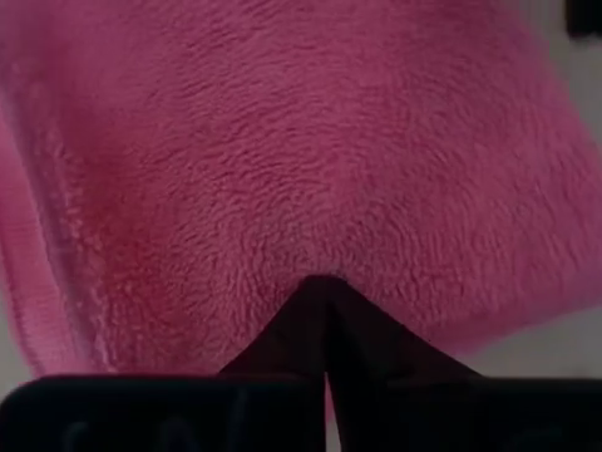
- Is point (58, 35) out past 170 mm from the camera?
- Nope
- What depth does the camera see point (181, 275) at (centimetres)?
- It's about 12 cm away.
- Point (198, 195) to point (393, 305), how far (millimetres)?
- approx 63 mm
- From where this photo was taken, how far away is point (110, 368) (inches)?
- Around 5 in.
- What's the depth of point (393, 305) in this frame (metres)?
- Approximately 0.11 m.
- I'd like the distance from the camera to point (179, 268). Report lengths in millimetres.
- Estimated at 117 mm.
